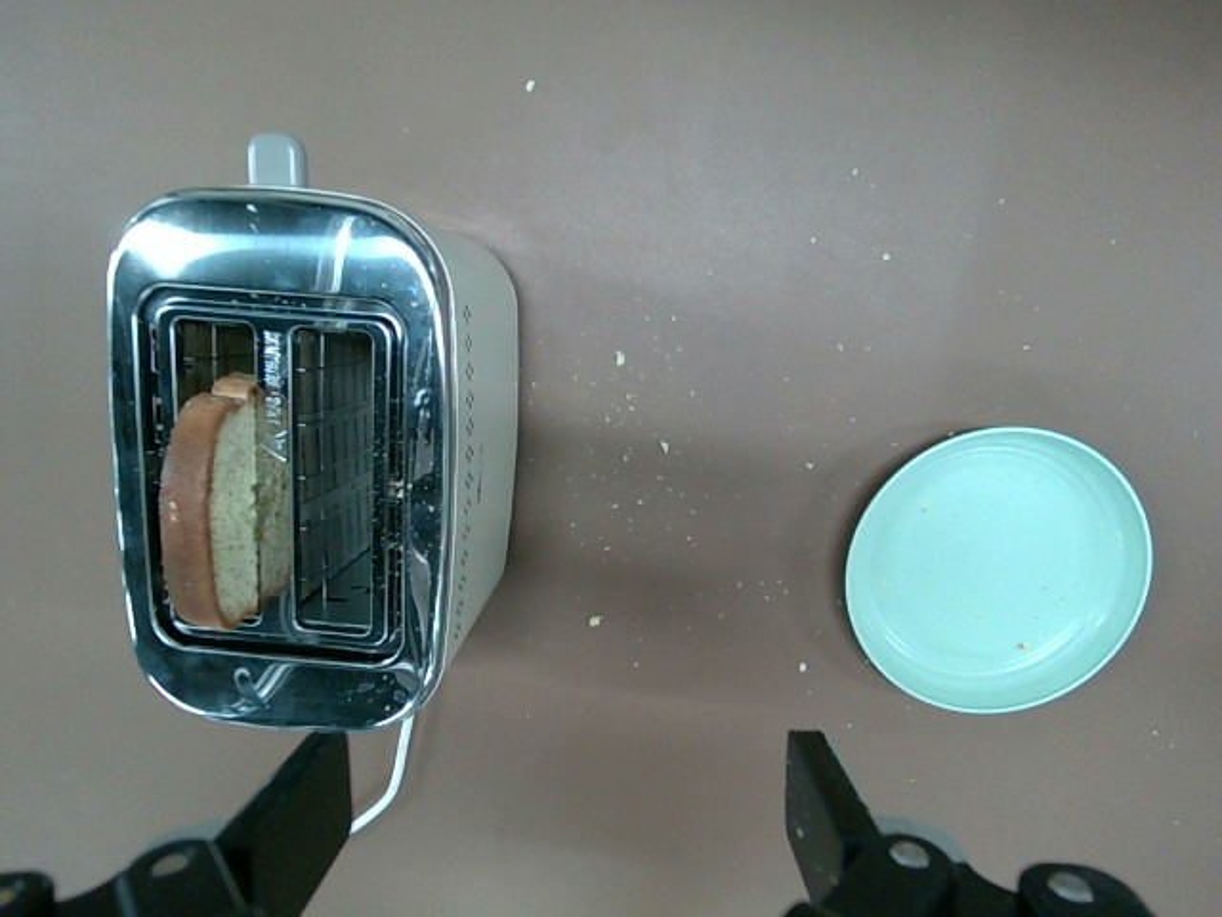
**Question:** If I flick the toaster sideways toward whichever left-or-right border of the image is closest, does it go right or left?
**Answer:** left

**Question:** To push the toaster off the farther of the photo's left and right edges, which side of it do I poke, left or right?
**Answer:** left

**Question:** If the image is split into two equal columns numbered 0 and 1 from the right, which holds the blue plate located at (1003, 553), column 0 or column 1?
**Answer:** column 0

